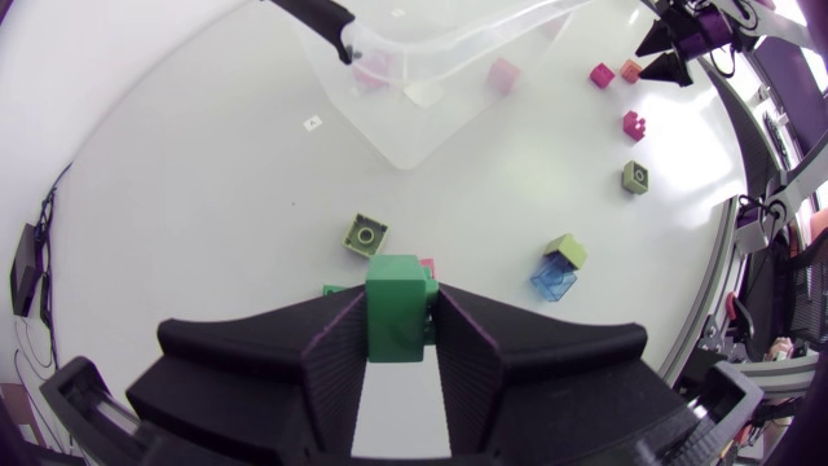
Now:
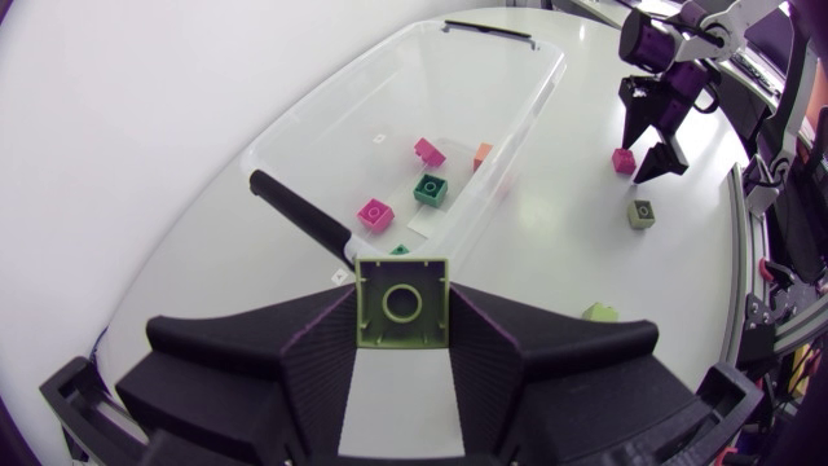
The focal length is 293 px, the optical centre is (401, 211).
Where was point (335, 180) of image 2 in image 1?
hidden
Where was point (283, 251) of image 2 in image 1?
[265, 89]
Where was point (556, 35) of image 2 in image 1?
[609, 0]
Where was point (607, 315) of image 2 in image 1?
[576, 252]
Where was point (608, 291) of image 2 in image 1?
[581, 233]
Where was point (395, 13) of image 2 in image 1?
out of view
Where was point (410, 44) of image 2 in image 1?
out of view
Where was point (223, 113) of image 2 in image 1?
out of view
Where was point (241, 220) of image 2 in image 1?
[233, 56]
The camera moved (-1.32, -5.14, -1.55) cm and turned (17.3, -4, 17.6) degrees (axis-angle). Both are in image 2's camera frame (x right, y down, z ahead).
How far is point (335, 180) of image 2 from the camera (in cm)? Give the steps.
In image 1: hidden, so can't triangulate
Depth by eye ~ 30.8 cm
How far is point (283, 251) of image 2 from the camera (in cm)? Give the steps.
In image 1: (265, 89)
Lens distortion: too large to triangulate
Depth by eye ~ 37.4 cm
